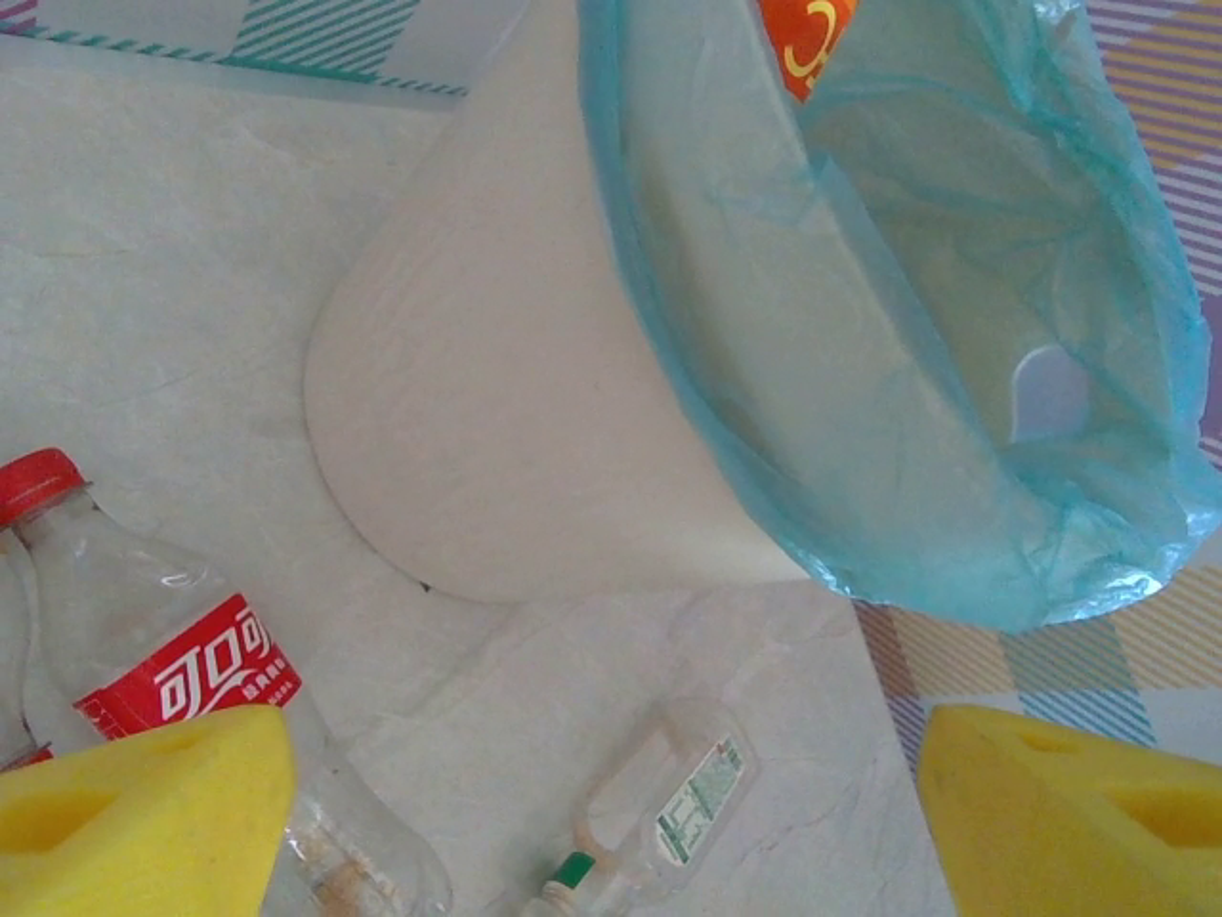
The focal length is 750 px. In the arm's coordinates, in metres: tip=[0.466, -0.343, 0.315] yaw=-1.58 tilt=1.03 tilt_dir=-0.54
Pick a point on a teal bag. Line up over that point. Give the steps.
Teal bag: at (905, 453)
Going straight down, the gripper lands at: (142, 759)
Gap right in the picture: about 0.079 m
Gap up in the picture: about 0.058 m
Picture right, in the arm's axes = (cos(yaw), sin(yaw)) = (cos(-1.58), sin(-1.58)) = (-0.009, -1.000)
Picture up, in the arm's axes = (-sin(yaw), cos(yaw)) = (1.000, -0.009)
Move = gap right * picture right + gap up * picture up = 0.079 * (-0.009, -1.000) + 0.058 * (1.000, -0.009) = (0.057, -0.080) m
Goal = tip + move = (0.466, -0.343) + (0.057, -0.080) = (0.523, -0.423) m
Distance to move = sqrt(0.057^2 + (-0.080)^2) = 0.098 m
Lined up before the move (within 0.02 m)? 0.098 >= 0.02, so no
